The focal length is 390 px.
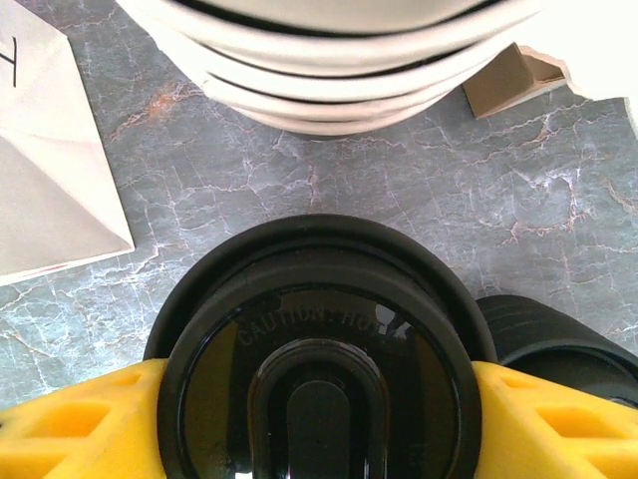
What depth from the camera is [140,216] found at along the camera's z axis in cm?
20.1

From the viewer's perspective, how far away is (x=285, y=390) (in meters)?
0.08

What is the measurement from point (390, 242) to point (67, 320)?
0.19 meters

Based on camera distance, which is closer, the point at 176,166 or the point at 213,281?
the point at 213,281

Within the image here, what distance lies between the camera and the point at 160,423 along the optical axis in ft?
0.26

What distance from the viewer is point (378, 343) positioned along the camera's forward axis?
84 mm

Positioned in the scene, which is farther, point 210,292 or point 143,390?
point 210,292

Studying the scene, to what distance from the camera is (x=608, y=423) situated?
0.07 metres

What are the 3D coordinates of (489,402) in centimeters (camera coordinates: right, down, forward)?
(3.4, 3.4, 7.9)

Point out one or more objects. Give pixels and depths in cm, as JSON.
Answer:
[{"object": "takeout coffee", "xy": [319, 379], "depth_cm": 8.2}]

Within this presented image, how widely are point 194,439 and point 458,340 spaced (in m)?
0.06

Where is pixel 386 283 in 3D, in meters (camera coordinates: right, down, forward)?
(0.013, 0.010, 0.082)

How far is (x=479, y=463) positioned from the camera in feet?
0.27

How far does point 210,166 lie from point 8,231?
0.302ft

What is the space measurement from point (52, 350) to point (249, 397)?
179 mm

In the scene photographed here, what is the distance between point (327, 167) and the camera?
0.655 ft

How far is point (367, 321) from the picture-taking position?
0.275 feet

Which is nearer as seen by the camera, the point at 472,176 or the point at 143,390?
the point at 143,390
